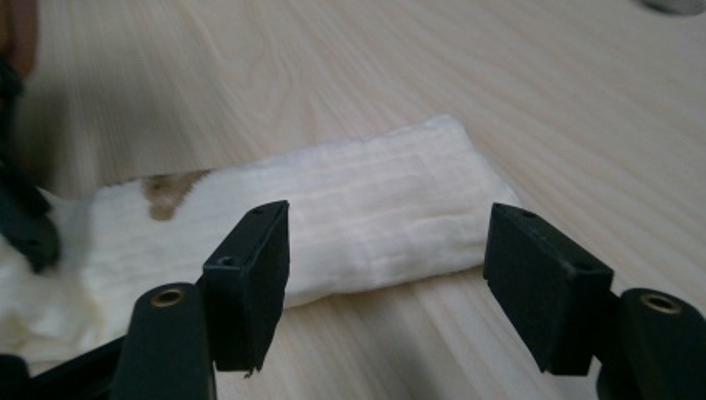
<question>checking depth order, the folded cream cloth seen at 375,217 or pixel 74,134 nearer the camera?</question>
<answer>The folded cream cloth seen at 375,217</answer>
<question>Report the depth value at pixel 463,275.</question>
<answer>0.147m</answer>
<question>distance pixel 555,175 and the folded cream cloth seen at 375,217</question>
<answer>0.092m</answer>
<question>What's the depth to pixel 598,50?</question>
<answer>0.218m</answer>
<question>depth check: pixel 418,72 vs pixel 555,175, which is farther</question>
<answer>Pixel 418,72</answer>
<question>How far does pixel 613,314 lie from the point of view of this shot?</question>
<answer>0.067m</answer>
<question>does the camera sit more than 0.29m from pixel 52,302</question>
<answer>Nope</answer>
